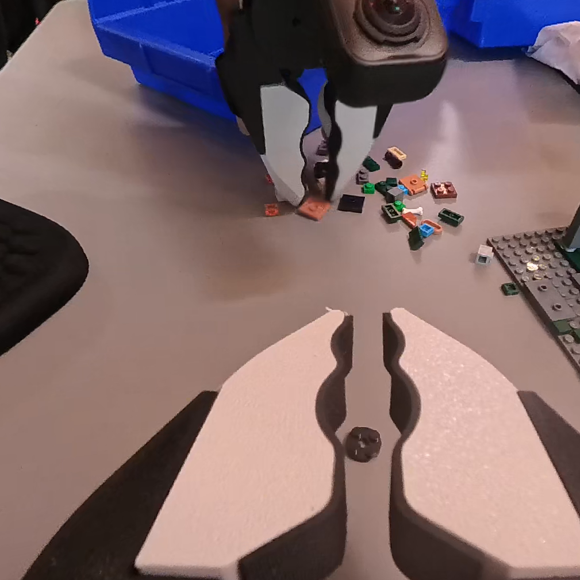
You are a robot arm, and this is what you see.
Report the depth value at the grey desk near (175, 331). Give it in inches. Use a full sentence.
The z-distance from the camera to the grey desk near (175, 331) is 10.1 inches.
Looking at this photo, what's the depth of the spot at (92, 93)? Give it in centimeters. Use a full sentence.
Measured from the camera, the spot at (92, 93) is 47.7 centimeters away.
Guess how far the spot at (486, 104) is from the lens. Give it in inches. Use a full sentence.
The camera is separated from the spot at (486, 104) by 17.5 inches.
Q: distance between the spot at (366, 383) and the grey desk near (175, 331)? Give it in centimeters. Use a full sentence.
The segment joining the spot at (366, 383) and the grey desk near (175, 331) has a length of 10.6 centimeters.
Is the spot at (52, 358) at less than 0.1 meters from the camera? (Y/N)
N.
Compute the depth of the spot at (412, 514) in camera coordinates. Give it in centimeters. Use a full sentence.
The spot at (412, 514) has a depth from the camera of 6.5 centimeters.
